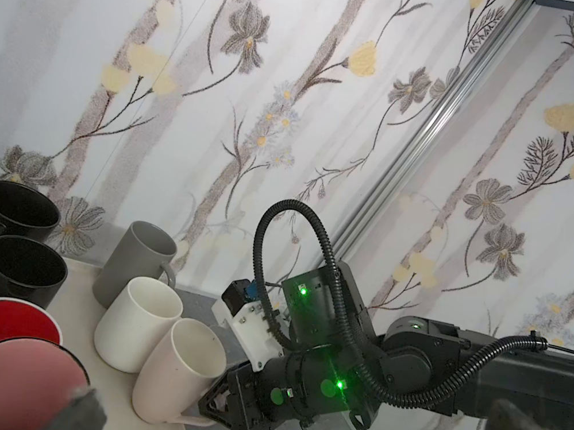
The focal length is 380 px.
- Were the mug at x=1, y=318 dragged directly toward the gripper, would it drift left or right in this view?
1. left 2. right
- 2
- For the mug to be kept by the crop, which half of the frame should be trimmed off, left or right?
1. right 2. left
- 1
